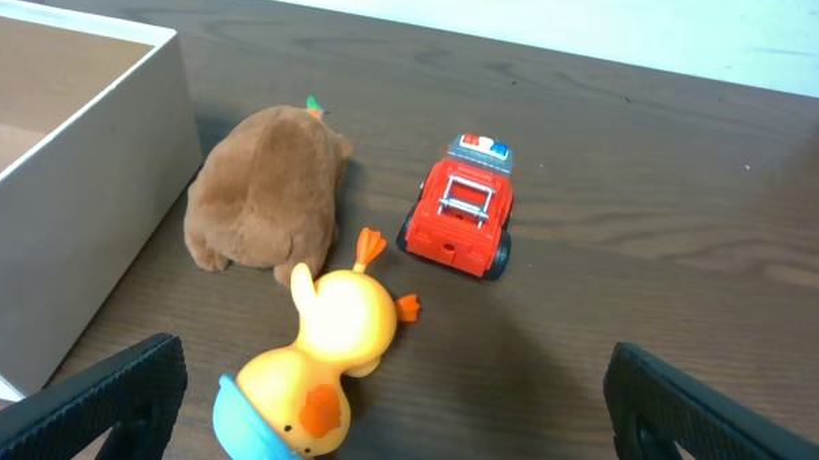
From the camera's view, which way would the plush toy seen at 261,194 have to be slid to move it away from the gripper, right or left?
left

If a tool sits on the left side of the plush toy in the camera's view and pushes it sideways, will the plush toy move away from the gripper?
no

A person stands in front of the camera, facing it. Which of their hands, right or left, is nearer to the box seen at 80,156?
right

